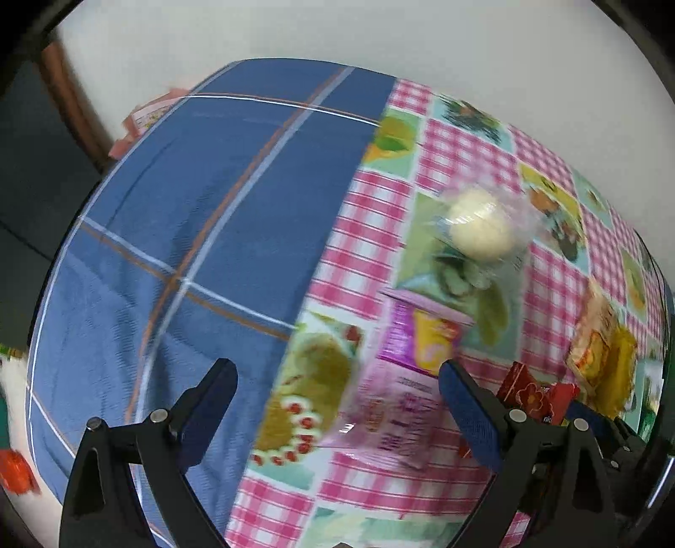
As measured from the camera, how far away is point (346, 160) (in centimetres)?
20.9

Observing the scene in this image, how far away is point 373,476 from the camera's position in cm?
13.3

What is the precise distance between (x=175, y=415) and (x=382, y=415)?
0.09 meters

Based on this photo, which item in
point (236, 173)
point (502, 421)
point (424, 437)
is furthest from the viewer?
point (236, 173)

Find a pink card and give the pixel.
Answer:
(148, 122)

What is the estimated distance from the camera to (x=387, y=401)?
0.393 ft

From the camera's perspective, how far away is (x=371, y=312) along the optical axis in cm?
16.8

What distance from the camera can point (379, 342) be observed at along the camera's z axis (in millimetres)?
133

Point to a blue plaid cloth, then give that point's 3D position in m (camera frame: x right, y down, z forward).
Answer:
(189, 218), at (-0.120, -0.058, 0.181)

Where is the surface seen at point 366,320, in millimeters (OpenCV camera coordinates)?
(19, 20, 166)

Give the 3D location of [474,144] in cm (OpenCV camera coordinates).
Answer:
(15.6, -16.4, 23.0)

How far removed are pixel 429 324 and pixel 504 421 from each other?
74 mm

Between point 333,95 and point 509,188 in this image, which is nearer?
point 509,188

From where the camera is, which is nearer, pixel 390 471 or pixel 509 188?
pixel 390 471

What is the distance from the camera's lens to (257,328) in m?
0.16

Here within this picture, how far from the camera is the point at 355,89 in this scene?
254mm

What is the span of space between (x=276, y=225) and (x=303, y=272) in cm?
4.3

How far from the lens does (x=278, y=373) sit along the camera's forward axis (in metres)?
0.15

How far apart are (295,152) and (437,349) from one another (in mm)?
198
